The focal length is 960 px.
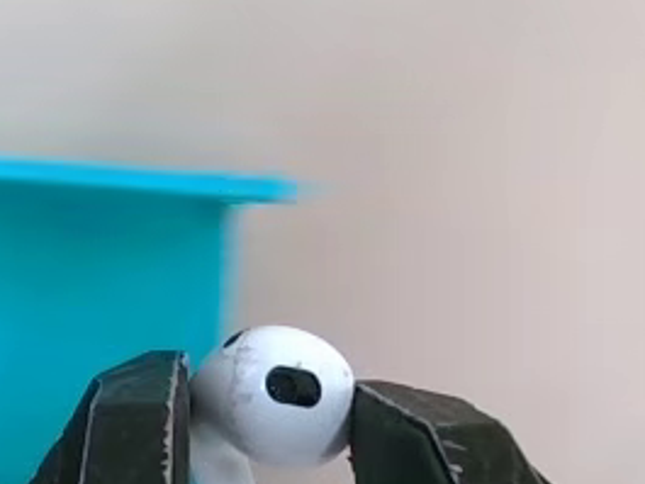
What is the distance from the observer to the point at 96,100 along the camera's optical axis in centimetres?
14.1

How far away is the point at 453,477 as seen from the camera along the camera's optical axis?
0.242 feet

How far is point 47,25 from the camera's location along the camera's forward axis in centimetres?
13.9

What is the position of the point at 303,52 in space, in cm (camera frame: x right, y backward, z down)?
(-0.3, -15.1, -2.9)

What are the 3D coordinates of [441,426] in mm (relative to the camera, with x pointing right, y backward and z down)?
(10, -81, 15)

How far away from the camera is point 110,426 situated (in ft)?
0.251

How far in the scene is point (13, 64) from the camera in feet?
0.449

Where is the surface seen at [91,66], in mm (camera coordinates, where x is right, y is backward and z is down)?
(-34, -141, -25)

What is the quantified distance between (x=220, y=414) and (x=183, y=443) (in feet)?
0.065

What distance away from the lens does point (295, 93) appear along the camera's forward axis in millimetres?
150

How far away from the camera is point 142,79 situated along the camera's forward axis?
143 mm

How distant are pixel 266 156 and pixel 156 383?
66 mm

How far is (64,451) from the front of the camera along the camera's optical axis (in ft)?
0.238

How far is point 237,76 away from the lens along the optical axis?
0.484 ft
